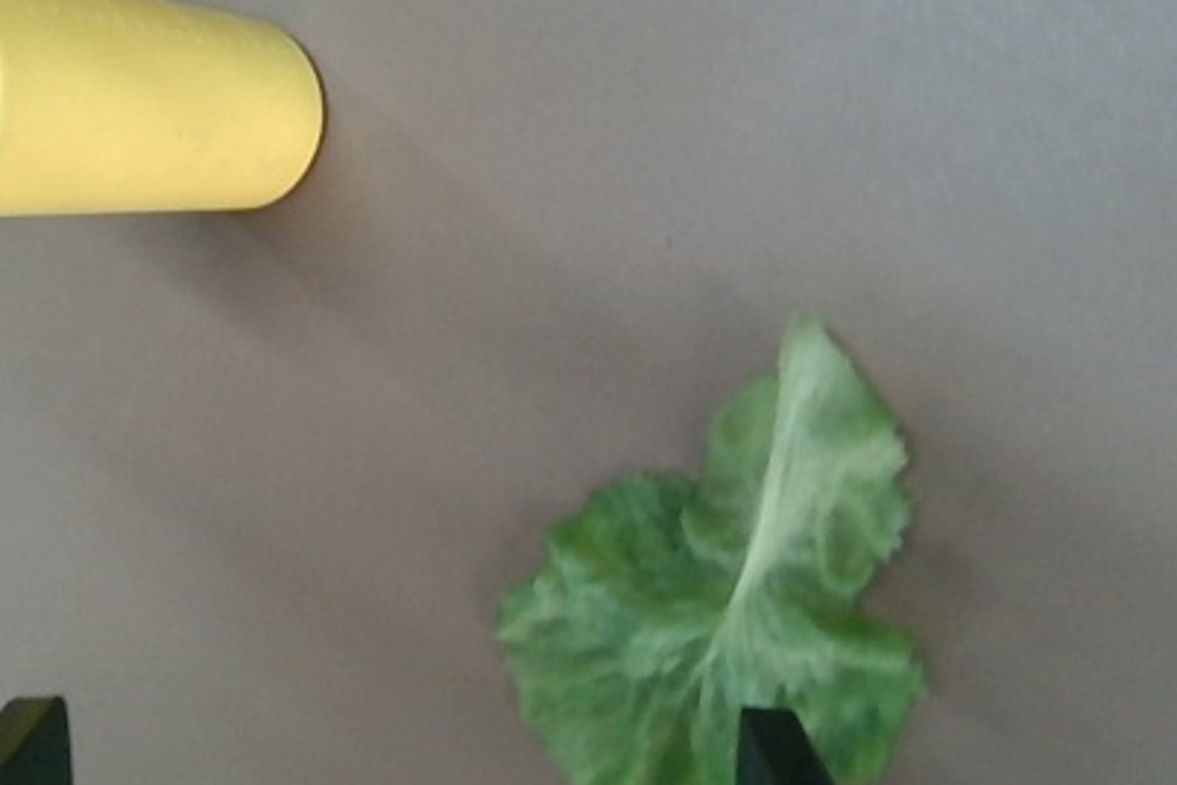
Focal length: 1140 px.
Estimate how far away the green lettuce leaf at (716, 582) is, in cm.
32.5
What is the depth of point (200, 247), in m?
0.407
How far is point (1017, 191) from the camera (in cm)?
29.9
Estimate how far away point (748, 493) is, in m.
0.322
